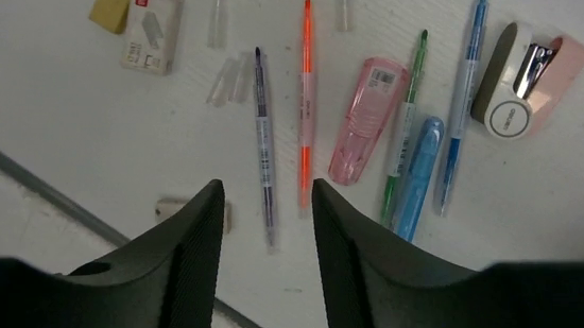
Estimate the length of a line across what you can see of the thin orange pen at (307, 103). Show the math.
Real size ≈ 14.2 cm
Edges: (303, 216), (311, 3)
Size in pixels = √((311 - 303)² + (216 - 3)²) = 213 px
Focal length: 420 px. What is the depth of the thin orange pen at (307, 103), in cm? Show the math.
Depth = focal length · real size / size in pixels = 420 · 14.2 / 213 = 28.0 cm
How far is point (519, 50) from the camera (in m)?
0.225
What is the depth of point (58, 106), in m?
0.309
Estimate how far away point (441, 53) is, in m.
0.256
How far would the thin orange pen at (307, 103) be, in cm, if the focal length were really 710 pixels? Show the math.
Depth = focal length · real size / size in pixels = 710 · 14.2 / 213 = 47.3 cm
